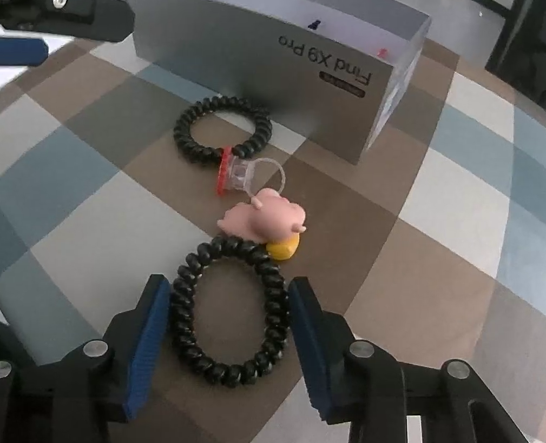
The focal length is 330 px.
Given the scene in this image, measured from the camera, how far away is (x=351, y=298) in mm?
133

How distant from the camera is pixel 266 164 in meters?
0.167

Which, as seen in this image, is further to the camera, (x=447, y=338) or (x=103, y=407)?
(x=447, y=338)

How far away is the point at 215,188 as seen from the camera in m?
0.156

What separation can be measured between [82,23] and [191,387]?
135 mm

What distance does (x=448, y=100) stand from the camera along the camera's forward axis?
217 mm

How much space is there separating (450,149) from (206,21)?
16.4 cm

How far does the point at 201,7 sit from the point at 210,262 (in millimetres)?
132

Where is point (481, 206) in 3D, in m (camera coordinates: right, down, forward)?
(0.120, -0.006, 0.165)

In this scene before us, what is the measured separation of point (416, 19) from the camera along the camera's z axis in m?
0.170

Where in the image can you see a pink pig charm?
(267,219)

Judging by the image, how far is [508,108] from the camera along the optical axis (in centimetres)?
22.4

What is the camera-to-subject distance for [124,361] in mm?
71

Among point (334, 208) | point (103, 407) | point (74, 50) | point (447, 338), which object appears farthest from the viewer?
point (74, 50)

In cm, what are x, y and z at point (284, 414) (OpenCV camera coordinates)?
(0.6, 7.0, 10.6)

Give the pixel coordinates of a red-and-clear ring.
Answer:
(239,174)

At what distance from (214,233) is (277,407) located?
3.03 inches

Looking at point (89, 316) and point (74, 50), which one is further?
point (74, 50)

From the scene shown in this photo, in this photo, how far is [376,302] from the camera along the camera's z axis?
133 millimetres
